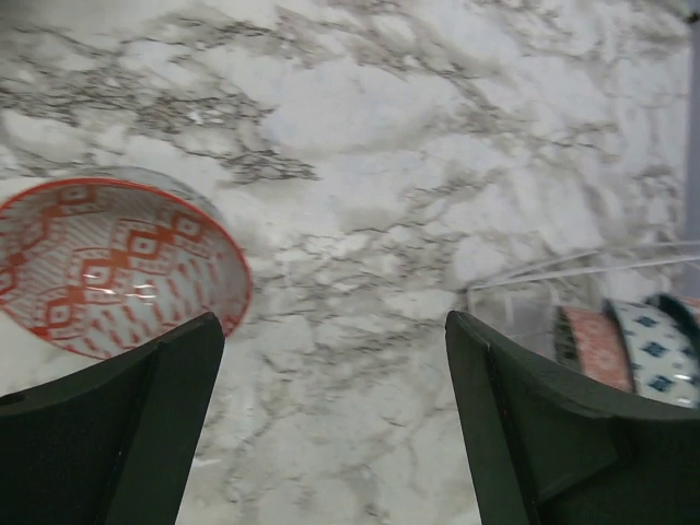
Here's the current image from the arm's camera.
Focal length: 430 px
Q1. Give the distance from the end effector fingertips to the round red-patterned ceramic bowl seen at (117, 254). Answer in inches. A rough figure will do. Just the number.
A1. 6

